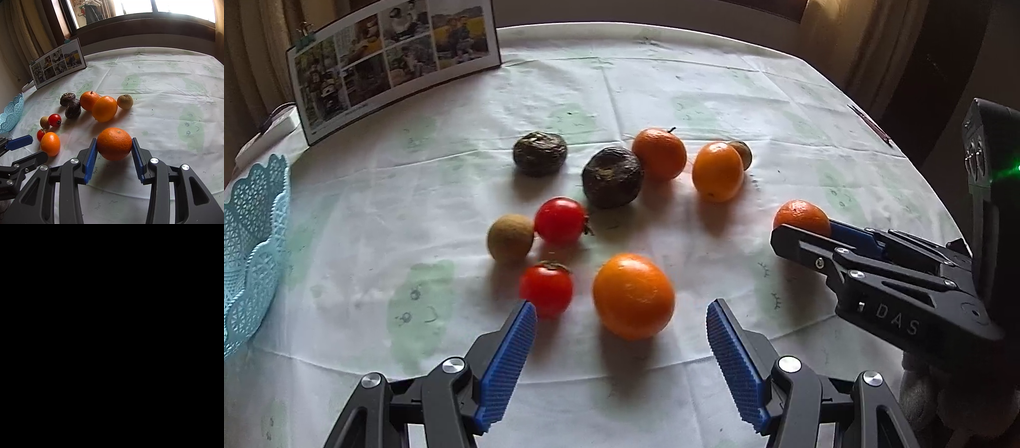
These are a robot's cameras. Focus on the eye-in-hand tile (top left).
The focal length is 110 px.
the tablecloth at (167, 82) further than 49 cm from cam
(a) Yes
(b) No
(b) No

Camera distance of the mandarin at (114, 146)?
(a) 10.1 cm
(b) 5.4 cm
(a) 10.1 cm

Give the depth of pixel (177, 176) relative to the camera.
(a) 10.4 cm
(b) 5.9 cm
(b) 5.9 cm

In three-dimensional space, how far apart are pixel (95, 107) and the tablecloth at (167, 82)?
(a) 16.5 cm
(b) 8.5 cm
(a) 16.5 cm

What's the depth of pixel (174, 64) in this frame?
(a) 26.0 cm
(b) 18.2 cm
(a) 26.0 cm

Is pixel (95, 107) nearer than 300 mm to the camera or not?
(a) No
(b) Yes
(b) Yes

